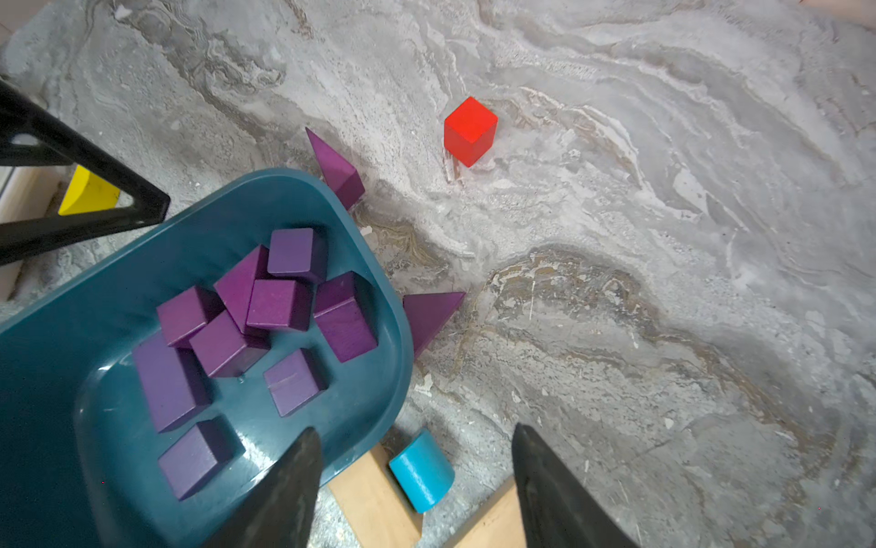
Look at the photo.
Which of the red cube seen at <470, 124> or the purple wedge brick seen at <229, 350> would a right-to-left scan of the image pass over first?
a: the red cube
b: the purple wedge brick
a
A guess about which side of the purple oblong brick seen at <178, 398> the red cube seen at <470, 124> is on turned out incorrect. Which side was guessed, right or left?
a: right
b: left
b
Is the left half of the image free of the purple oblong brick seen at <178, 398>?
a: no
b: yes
a
